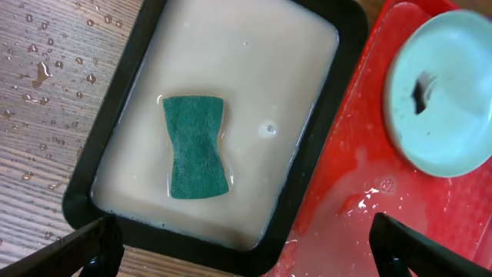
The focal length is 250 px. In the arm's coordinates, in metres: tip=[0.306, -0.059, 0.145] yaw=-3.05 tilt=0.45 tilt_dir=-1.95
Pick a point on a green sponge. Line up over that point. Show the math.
Green sponge: pixel (197, 146)
Spot straight below the gripper: (211, 166)
Offset right in the picture ≈ -0.013 m
Offset up in the picture ≈ 0.019 m
Picture right, in the arm's axes = (cos(yaw), sin(yaw)) = (cos(-3.05), sin(-3.05)) = (-0.996, -0.091)
Picture up, in the arm's axes = (-sin(yaw), cos(yaw)) = (0.091, -0.996)
Move = offset right · picture right + offset up · picture up = -0.013 · (-0.996, -0.091) + 0.019 · (0.091, -0.996) = (0.015, -0.018) m
Goal = tip + move = (0.306, -0.059) + (0.015, -0.018) = (0.321, -0.077) m
Distance to move = √(0.015² + (-0.018)²) = 0.023 m
Lined up before the move (within 0.02 m)? 0.023 ≥ 0.02, so no
